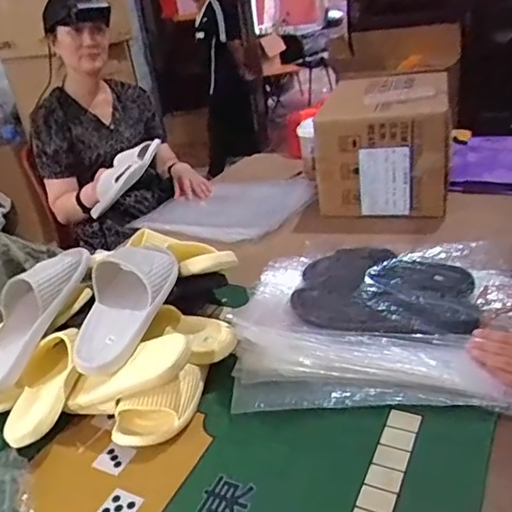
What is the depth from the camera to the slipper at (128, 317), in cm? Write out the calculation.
Opposite edges: (153, 249), (79, 372)
Real size across the view ≈ 22.1 cm
Size in pixels = √((153 - 79)² + (372 - 249)²) = 144 px
Focal length ≈ 530 px
Depth = focal length × real size / size in pixels = 530 × 22.1 / 144 = 81.3 cm
